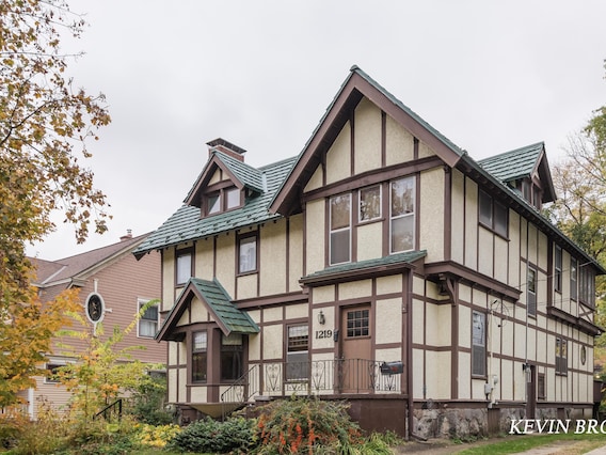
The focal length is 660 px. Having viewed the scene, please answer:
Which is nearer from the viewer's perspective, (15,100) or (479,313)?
(15,100)

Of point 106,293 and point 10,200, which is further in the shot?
point 106,293

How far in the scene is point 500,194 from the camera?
60.3 feet

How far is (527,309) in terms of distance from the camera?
68.3 feet

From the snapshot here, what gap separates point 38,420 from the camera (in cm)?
1656

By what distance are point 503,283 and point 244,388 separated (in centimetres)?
841

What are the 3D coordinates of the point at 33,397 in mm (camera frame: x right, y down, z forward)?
(-10829, 6843, 26831)

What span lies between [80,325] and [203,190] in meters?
9.41

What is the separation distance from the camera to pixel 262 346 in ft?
68.6

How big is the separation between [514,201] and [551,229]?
11.3 ft

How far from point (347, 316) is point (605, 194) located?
20801mm

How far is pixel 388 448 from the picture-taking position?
1346cm

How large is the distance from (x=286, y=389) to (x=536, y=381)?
811 cm

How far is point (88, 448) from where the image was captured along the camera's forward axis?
587 inches

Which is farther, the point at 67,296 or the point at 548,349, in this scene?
the point at 548,349

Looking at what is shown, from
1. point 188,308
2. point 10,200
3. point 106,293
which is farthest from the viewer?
point 106,293

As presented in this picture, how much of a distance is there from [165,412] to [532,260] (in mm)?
12944

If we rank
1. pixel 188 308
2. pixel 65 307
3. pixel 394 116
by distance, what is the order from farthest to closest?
1. pixel 188 308
2. pixel 394 116
3. pixel 65 307

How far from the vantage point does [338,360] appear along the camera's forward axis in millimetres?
16344

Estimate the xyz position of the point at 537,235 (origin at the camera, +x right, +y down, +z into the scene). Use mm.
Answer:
(7752, 264, 21705)

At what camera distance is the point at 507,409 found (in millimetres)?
18856

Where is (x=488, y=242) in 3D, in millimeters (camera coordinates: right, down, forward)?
(5160, 431, 18310)

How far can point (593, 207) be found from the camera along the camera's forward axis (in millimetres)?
34134
